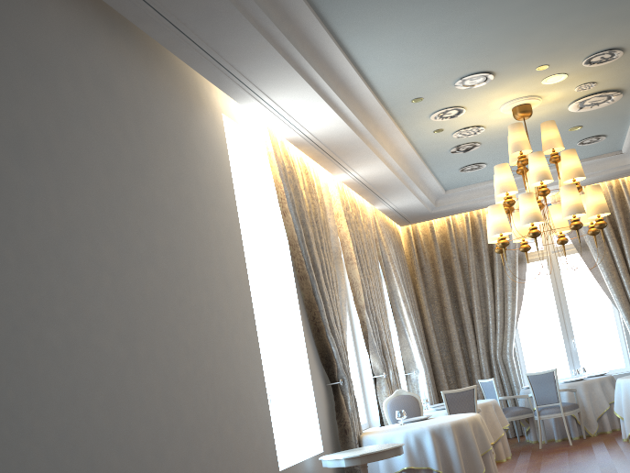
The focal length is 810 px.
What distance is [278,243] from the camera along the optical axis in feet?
28.8

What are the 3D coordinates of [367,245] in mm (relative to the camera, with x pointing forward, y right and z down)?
(11794, 767, 128)

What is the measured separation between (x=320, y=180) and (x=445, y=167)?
2.50 m

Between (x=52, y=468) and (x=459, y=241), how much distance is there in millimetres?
11448

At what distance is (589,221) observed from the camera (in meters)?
9.48

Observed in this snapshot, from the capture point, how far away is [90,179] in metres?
5.08

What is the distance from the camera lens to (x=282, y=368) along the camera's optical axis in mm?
8569

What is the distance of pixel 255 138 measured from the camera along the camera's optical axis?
8.54 meters

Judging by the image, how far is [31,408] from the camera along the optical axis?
403 centimetres

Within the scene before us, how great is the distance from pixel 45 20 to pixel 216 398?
2.88 meters

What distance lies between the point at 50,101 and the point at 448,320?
10.5 m

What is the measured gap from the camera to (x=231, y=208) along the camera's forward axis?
7.31 metres

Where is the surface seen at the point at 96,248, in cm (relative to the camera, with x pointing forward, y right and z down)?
(496, -132, 8)

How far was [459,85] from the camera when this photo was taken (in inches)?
342

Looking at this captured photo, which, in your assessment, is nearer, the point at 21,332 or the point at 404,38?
the point at 21,332

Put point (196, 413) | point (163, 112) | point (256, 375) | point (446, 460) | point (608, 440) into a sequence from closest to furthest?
point (196, 413)
point (163, 112)
point (256, 375)
point (446, 460)
point (608, 440)

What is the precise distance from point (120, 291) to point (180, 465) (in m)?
1.23

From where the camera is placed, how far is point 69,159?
4898mm

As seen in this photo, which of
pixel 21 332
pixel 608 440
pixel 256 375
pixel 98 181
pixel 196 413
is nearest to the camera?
pixel 21 332

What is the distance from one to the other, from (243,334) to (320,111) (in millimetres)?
2432

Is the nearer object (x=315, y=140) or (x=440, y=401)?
(x=315, y=140)

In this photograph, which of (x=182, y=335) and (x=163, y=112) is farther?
(x=163, y=112)

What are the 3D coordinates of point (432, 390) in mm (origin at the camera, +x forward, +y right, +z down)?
(13565, 1990, 2593)
